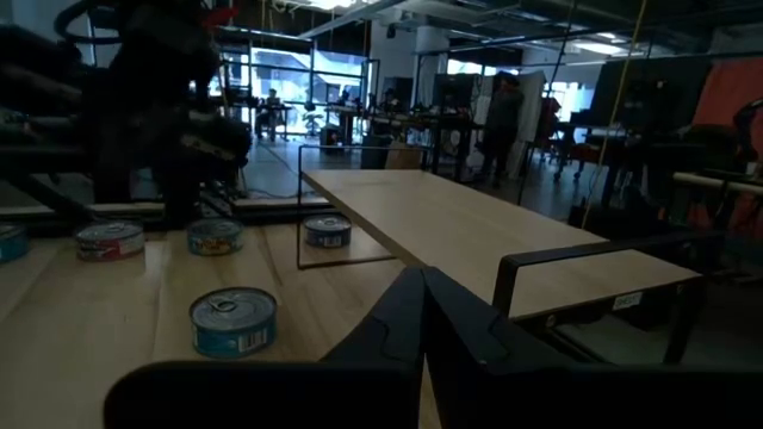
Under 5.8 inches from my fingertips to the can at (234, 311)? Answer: No
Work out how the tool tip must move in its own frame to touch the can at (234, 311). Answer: 6.3 inches to the left / 6.6 inches down / 9.1 inches forward
